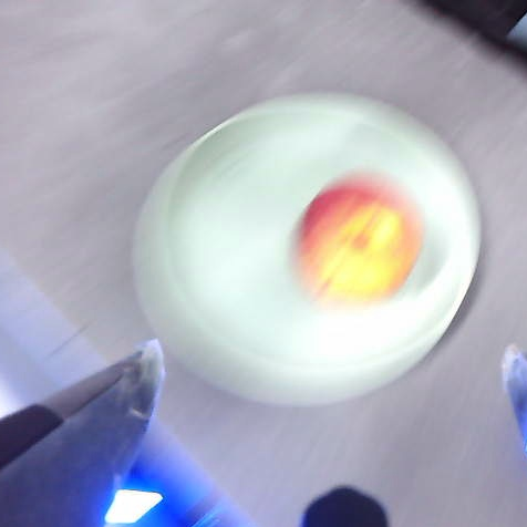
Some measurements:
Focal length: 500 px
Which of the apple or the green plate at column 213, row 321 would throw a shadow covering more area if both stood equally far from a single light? the green plate
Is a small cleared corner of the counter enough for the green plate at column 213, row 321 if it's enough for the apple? no
